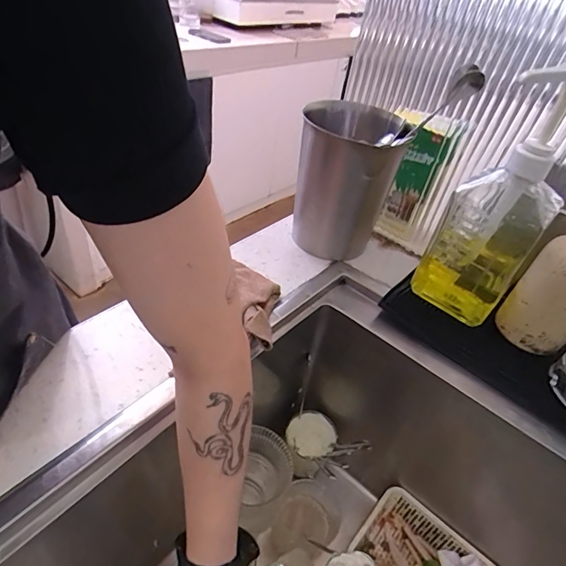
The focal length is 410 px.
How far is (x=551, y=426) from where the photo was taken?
43.4cm

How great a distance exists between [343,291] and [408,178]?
19.5cm

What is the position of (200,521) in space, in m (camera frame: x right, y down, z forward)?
(-0.071, 0.204, 0.352)

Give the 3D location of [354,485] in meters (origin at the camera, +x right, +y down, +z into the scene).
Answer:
(0.111, 0.316, 0.643)

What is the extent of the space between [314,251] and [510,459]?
35.9 cm

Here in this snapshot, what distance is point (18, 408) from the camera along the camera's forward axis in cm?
35.8

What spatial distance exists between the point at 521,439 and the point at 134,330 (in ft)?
1.517

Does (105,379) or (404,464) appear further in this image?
(404,464)

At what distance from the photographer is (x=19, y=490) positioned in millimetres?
309

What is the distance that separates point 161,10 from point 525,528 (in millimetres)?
644

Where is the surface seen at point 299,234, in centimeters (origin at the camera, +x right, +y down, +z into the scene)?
(2.4, -6.9, 58.7)

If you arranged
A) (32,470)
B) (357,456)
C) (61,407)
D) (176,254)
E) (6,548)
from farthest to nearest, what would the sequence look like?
(357,456), (61,407), (32,470), (6,548), (176,254)

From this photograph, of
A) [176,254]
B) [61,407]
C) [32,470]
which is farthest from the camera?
[61,407]

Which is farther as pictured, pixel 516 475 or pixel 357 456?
pixel 357 456

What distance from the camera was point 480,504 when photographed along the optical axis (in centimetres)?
53.6

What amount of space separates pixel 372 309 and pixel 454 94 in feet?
0.914

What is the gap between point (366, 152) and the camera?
472mm

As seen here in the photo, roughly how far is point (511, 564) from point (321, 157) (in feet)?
1.856

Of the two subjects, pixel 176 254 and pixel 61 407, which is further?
pixel 61 407

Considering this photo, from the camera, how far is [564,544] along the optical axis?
1.607 ft

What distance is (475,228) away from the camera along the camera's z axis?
0.443m

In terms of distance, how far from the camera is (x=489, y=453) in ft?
1.692

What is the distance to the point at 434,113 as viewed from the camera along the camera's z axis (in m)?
0.533
